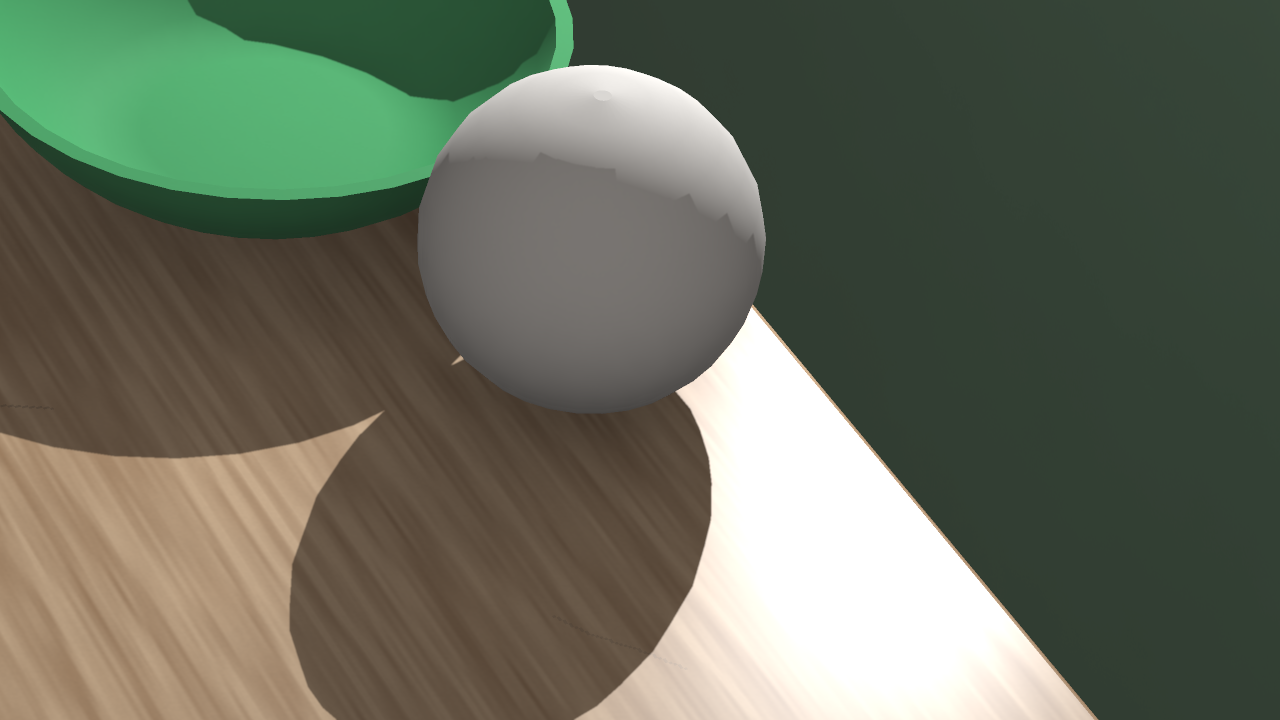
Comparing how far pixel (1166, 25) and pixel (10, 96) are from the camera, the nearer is pixel (10, 96).
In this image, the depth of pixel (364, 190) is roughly 0.736m.
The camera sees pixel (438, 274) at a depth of 0.714m.
